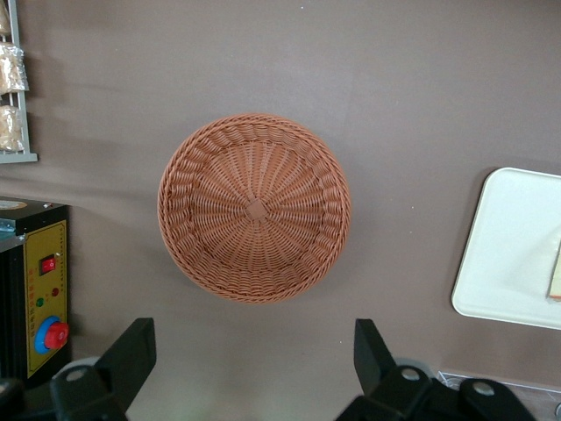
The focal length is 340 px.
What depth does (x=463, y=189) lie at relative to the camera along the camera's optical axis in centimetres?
56.0

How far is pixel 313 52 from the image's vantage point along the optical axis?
515 mm

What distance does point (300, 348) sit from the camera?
62.4cm

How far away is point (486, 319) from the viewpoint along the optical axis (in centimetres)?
61.0

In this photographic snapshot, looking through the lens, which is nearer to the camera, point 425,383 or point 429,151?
point 425,383

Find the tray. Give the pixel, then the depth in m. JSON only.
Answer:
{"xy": [508, 254], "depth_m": 0.582}

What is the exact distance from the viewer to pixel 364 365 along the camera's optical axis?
5.07 inches

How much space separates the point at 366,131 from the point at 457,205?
19.8cm

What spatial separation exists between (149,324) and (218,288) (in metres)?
0.402

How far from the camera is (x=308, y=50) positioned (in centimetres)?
51.5

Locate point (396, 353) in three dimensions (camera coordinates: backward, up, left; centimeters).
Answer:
(-62.5, -25.5, -21.0)

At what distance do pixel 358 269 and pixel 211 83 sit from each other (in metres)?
0.390

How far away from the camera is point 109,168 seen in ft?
1.820

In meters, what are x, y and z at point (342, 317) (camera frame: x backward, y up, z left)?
(-0.611, -0.185, -0.107)

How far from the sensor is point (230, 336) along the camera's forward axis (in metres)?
0.619

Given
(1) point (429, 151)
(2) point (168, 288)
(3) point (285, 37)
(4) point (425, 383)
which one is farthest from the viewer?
(2) point (168, 288)

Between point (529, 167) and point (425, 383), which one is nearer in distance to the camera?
point (425, 383)

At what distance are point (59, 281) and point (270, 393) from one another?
42.3 cm
